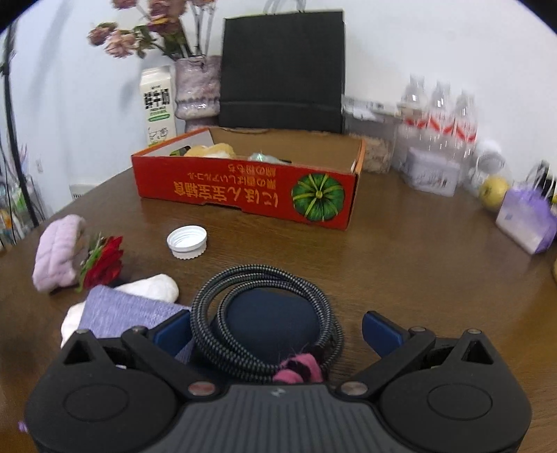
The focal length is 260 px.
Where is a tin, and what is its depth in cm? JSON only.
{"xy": [432, 171], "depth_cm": 40.0}
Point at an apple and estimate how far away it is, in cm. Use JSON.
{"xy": [493, 190], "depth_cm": 34.2}
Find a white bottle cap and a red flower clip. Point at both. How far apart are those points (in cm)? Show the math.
White bottle cap: pixel (187, 242), depth ≈ 24.2 cm
Red flower clip: pixel (103, 261), depth ≈ 18.2 cm
Difference in the image plane ≈ 6.2 cm
Depth difference = 24.2 − 18.2 = 6.0 cm
Total distance = √(difference in the image plane² + depth difference²) = √(6.2² + 6.0²) = 8.6 cm
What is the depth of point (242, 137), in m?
0.49
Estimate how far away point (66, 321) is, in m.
0.15
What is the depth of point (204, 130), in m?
0.49
